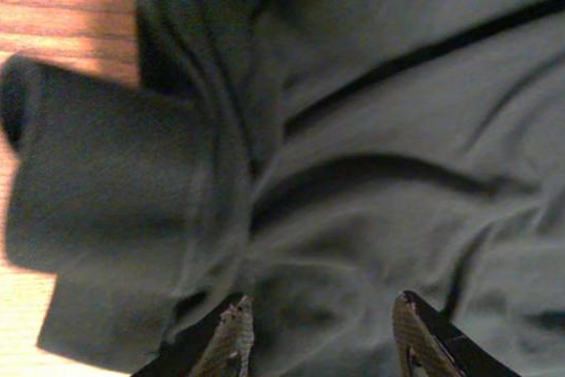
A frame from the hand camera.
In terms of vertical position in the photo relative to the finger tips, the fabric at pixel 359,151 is further up.
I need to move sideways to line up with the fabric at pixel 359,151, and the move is 2 cm to the right.
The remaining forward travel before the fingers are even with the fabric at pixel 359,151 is 12 cm.
